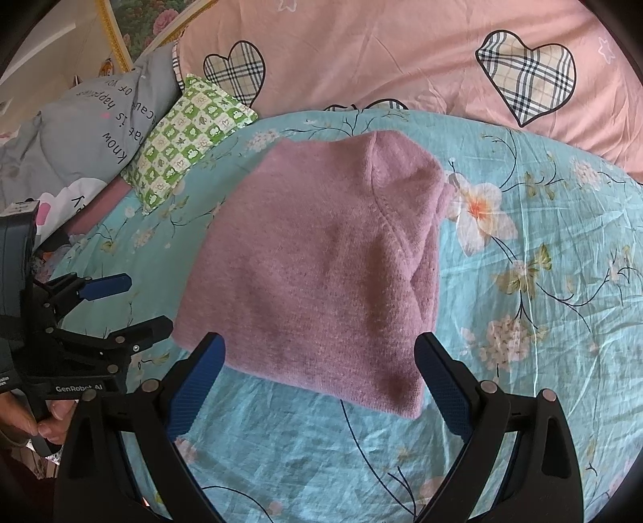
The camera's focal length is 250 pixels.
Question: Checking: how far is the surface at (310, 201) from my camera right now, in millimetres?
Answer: 228 mm.

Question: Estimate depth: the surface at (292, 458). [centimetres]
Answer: 15.1 cm.

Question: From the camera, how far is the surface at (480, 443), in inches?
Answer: 1.6 in.

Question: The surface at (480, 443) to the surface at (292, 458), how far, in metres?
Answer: 0.166 m.

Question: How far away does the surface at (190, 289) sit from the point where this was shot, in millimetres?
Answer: 218 mm.

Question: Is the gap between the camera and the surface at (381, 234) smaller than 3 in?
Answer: Nope.

